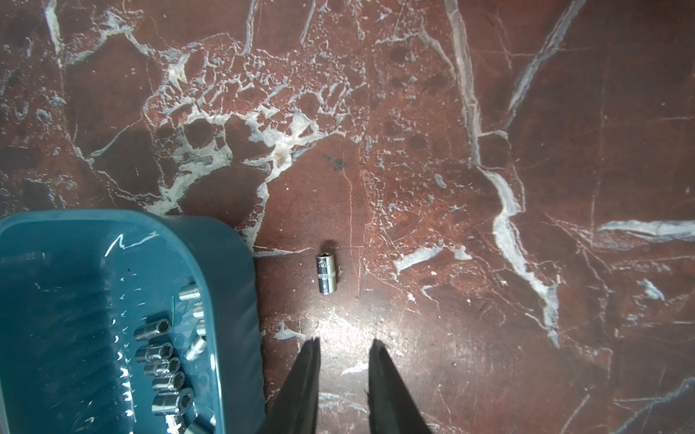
[request] How far away from the viewer does point (318, 229) sit, in cm? No need to be exact. Reply in plain English.
[reply] About 18 centimetres.
[request] Depth to point (359, 295), please. Answer in cm. No need to be exact. Reply in plain English.
[reply] About 18 centimetres.
[request] Tell me the distance from the viewpoint to point (339, 140). Answer in cm. No need to be exact. Reply in plain English.
[reply] It's roughly 17 centimetres from the lens.
[request] Find the depth of point (586, 235). Answer in cm. No need to be exact. Reply in plain English.
[reply] The camera is 15 centimetres from point (586, 235).
[request] Quick one: point (131, 357) nearer the lens than point (257, 370)?
[reply] No
